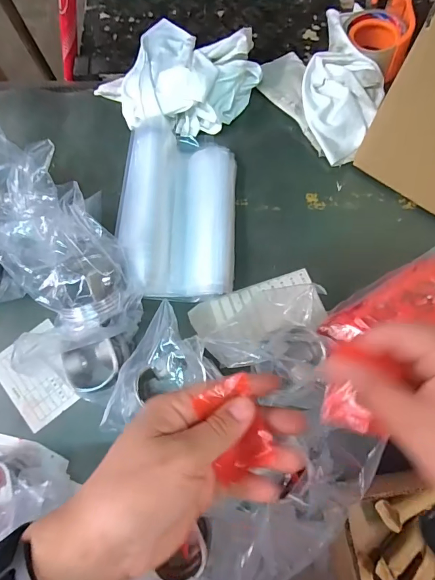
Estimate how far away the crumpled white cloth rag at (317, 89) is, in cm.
51.9
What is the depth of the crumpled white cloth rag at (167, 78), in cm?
52.3
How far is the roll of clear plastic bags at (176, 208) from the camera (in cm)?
48.1
